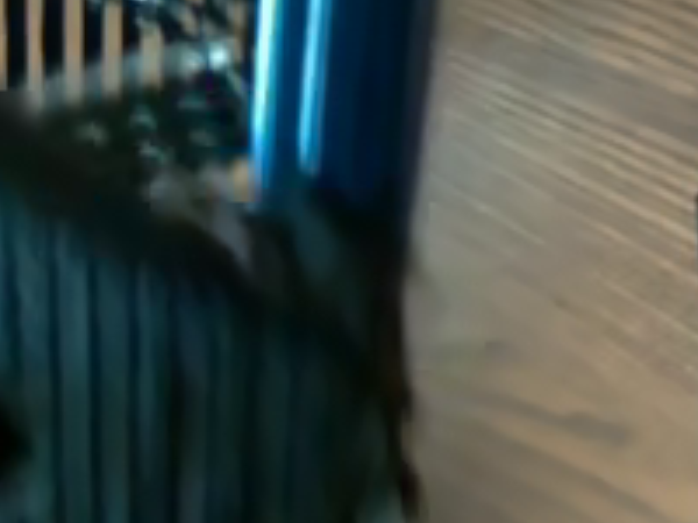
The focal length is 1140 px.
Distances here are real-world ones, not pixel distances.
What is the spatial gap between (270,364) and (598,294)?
22.6 cm

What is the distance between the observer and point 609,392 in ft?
0.910

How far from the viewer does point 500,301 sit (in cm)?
30.7

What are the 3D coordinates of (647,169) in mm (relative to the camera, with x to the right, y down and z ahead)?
(63, -20, 238)

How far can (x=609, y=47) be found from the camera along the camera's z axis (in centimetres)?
23.4

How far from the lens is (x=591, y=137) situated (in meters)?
0.249

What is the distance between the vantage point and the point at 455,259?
32.1cm

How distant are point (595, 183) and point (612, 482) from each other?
8.3 centimetres

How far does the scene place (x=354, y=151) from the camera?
0.075 meters

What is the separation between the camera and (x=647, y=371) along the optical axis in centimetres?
26.2

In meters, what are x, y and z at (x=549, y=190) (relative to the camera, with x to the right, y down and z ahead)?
(0.048, -0.017, 0.271)

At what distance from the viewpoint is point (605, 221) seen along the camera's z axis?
0.256 metres

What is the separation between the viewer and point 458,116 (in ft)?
0.966

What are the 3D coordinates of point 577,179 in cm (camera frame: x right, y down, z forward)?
(5.3, -1.9, 25.9)
